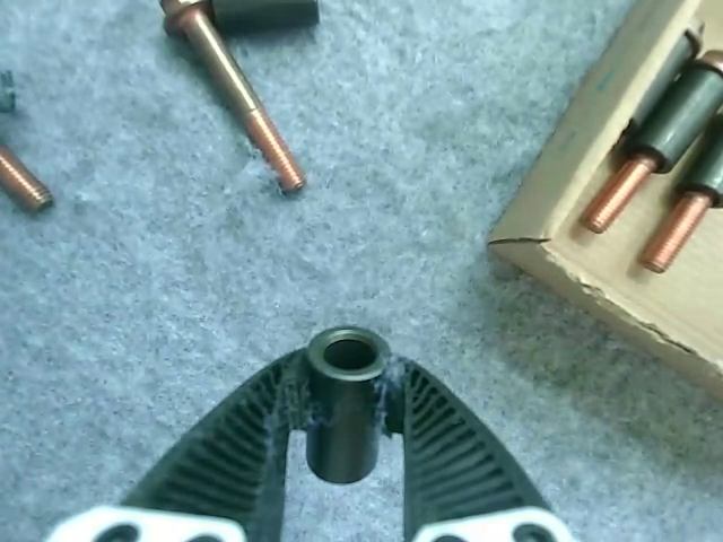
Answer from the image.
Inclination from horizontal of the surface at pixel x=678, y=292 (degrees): 0
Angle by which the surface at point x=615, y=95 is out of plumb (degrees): 2
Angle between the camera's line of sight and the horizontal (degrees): 87
